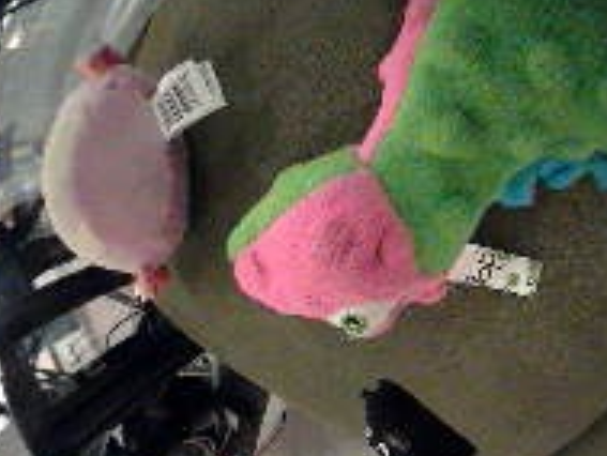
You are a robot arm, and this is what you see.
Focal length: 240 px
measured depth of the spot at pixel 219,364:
16.4in.
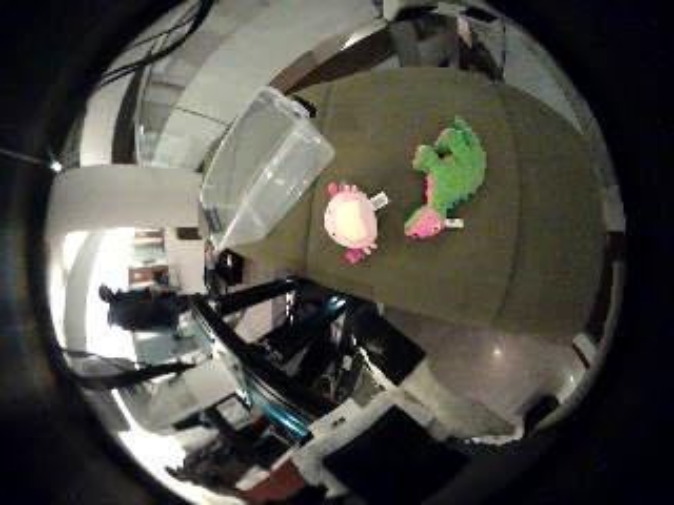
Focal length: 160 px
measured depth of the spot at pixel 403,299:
14.3in.
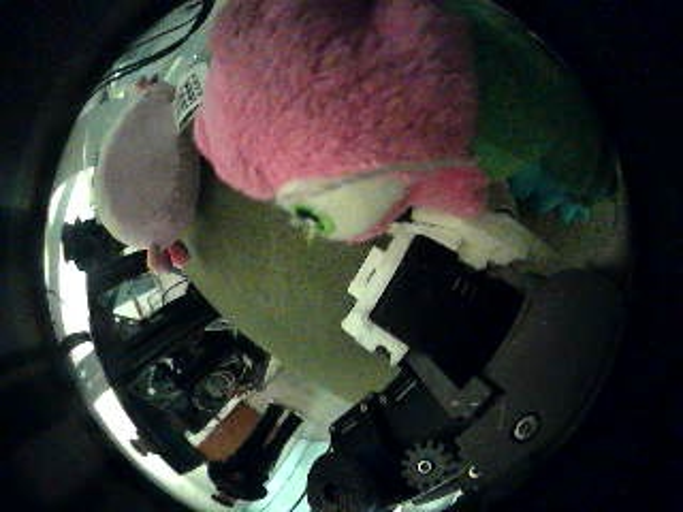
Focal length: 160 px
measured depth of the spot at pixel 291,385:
42.2in.
